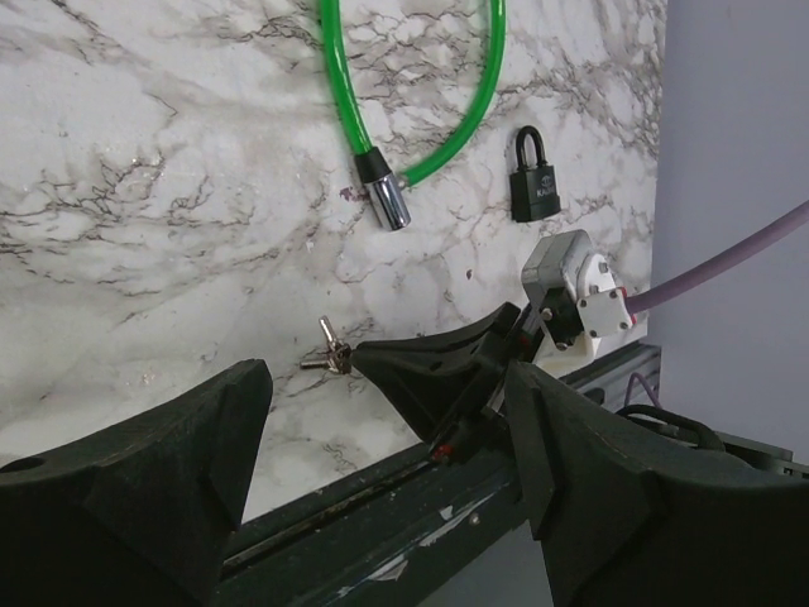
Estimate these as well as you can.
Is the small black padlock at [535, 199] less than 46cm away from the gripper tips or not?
yes
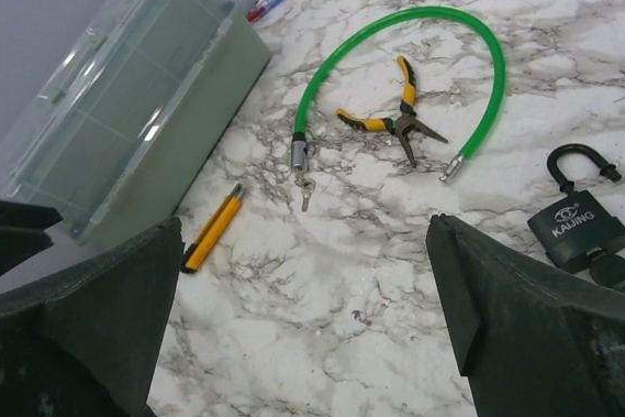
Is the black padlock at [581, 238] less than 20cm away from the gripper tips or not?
no
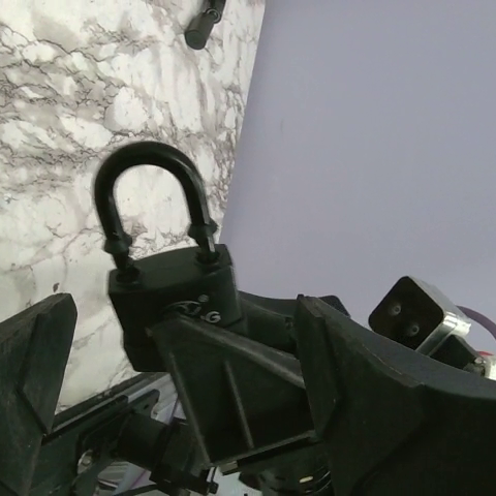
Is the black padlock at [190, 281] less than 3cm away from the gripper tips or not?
yes
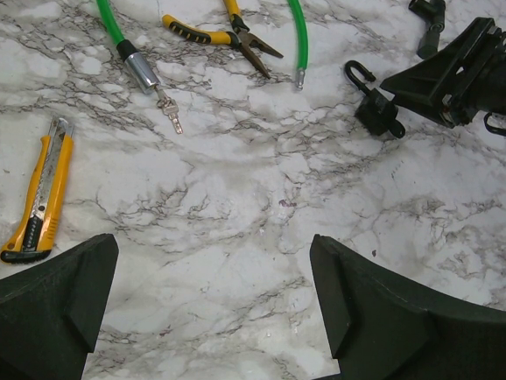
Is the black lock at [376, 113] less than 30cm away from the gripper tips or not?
no
